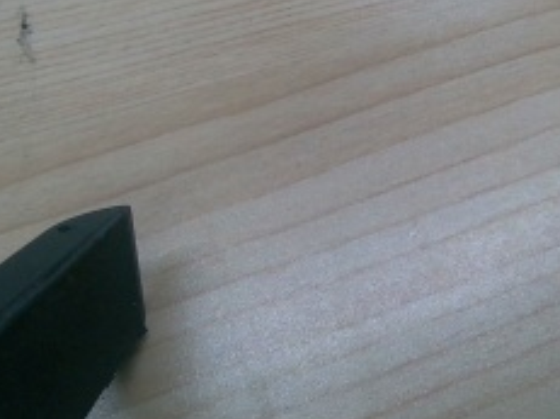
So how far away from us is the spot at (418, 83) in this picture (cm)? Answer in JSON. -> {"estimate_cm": 11.8}
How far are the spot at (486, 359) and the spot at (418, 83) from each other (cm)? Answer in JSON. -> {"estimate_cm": 6.2}
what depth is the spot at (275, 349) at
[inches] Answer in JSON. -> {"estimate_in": 3.9}
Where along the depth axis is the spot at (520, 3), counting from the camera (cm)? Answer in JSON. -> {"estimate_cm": 12.4}
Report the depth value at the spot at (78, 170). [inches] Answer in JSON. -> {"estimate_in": 4.6}
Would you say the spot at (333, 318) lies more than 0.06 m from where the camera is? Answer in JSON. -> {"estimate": true}
